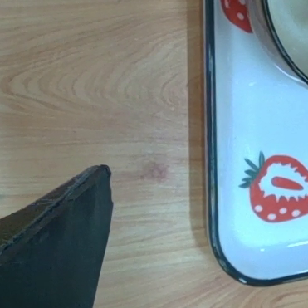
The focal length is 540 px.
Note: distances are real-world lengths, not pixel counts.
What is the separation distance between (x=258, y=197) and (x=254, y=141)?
0.038 m

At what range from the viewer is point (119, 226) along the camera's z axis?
33.8cm

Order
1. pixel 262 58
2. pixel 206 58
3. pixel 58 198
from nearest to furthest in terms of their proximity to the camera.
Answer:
1. pixel 58 198
2. pixel 206 58
3. pixel 262 58

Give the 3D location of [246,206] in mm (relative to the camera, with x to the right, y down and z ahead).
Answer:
(62, 34, 356)

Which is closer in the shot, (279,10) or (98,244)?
(98,244)

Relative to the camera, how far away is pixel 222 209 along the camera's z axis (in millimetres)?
347

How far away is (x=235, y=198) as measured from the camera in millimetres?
352

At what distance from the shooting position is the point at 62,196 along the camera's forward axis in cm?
12.2

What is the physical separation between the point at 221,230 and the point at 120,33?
13.7 cm

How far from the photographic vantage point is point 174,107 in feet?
1.101

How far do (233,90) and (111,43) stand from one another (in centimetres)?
8.1

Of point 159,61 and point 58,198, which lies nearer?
point 58,198

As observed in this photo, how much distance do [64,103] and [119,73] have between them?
0.036 m

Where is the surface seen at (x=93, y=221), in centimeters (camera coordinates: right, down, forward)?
(-1.4, 1.6, 13.5)

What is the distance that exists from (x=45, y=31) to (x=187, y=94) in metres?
0.091

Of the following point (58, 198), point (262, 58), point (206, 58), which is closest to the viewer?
point (58, 198)

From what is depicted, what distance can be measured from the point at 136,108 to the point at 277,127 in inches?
3.78

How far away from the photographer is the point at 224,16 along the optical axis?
12.87 inches

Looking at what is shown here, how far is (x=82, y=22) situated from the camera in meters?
0.313

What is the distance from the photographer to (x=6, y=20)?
303 millimetres

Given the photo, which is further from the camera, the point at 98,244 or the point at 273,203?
the point at 273,203

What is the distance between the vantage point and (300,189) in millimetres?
366

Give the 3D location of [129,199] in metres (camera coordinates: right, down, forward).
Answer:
(-0.013, 0.027, 0.337)
